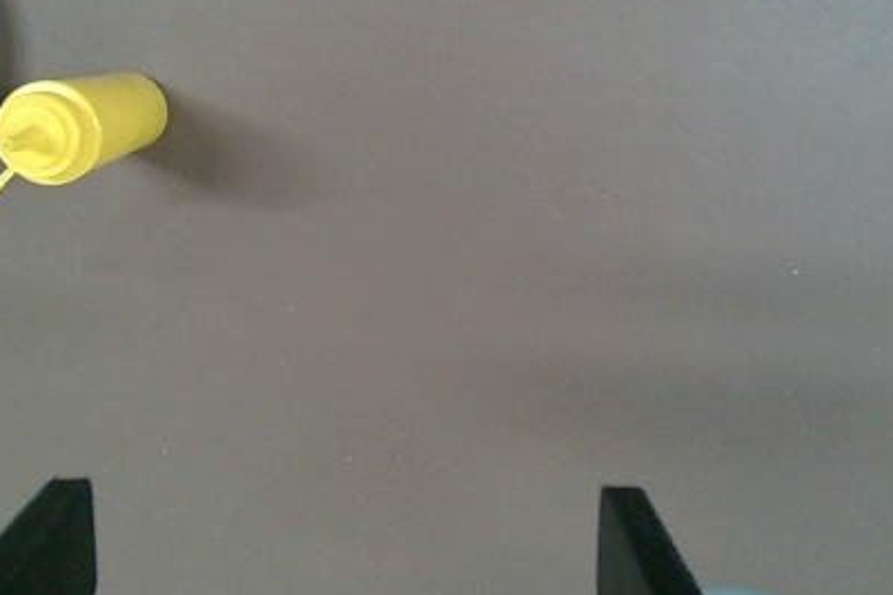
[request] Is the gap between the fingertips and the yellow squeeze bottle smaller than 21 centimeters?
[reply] no
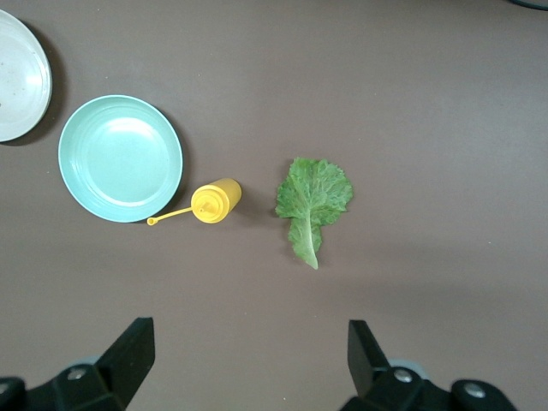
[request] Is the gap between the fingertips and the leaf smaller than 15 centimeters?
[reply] no
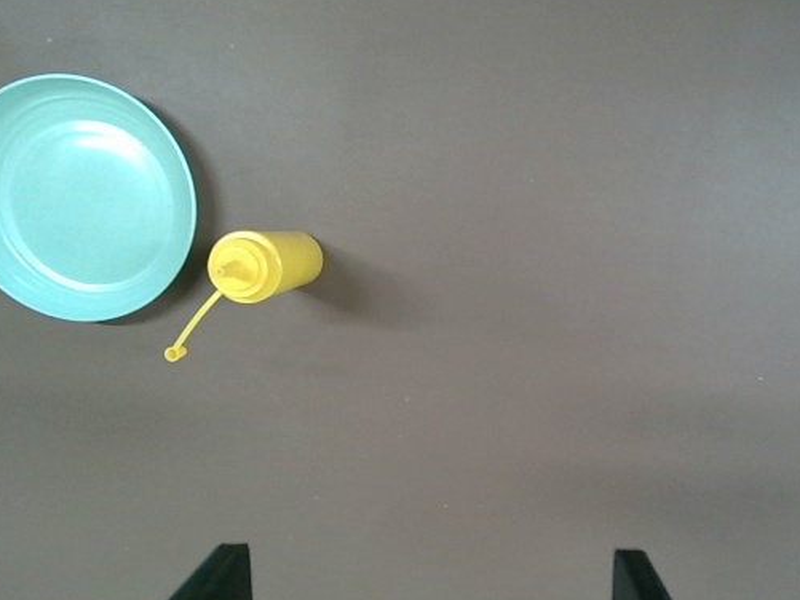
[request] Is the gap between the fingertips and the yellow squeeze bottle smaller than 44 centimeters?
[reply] yes
